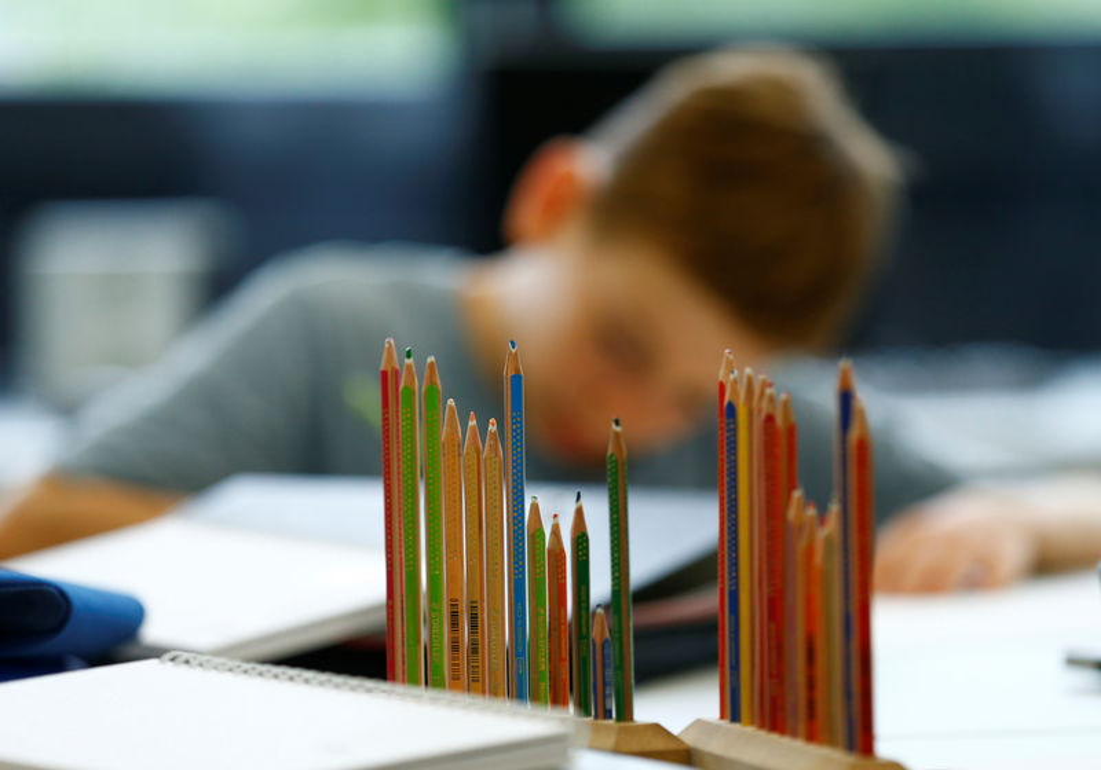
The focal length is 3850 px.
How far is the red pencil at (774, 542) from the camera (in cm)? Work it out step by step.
Edge pixels: (774, 396), (772, 730)
Actual size across the line of sight ≈ 12.8 cm
Apparent size = √((774 − 772)² + (730 − 396)²) = 334 px
Distance = focal length × actual size ÷ apparent size = 3850 × 12.8 ÷ 334 = 147.5 cm
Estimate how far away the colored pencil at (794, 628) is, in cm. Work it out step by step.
Edge pixels: (796, 490), (792, 736)
Actual size across the line of sight ≈ 9.3 cm
Apparent size = √((796 − 792)² + (736 − 490)²) = 246 px
Distance = focal length × actual size ÷ apparent size = 3850 × 9.3 ÷ 246 = 145.5 cm
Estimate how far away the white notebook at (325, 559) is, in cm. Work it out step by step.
Edge pixels: (8, 564), (691, 564)
Actual size across the line of sight ≈ 32.6 cm
Apparent size = 691 − 8 = 683 px
Distance = focal length × actual size ÷ apparent size = 3850 × 32.6 ÷ 683 = 183.8 cm
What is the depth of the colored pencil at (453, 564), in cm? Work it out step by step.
Edge pixels: (451, 402), (457, 691)
Actual size across the line of sight ≈ 11.3 cm
Apparent size = √((457 − 451)² + (691 − 402)²) = 289 px
Distance = focal length × actual size ÷ apparent size = 3850 × 11.3 ÷ 289 = 150.5 cm
